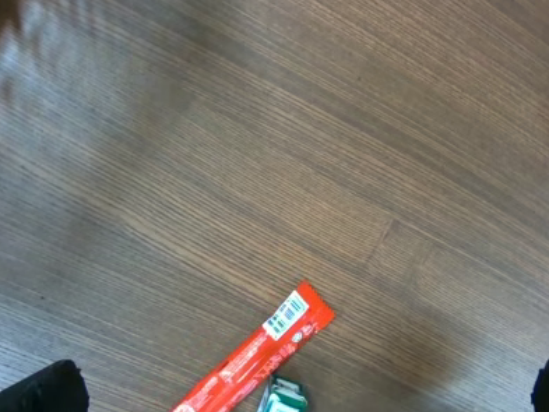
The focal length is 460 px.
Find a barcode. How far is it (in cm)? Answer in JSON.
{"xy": [294, 306], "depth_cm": 31.1}
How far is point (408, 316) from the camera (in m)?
0.337
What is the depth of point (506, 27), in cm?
35.2
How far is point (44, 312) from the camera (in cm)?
28.4
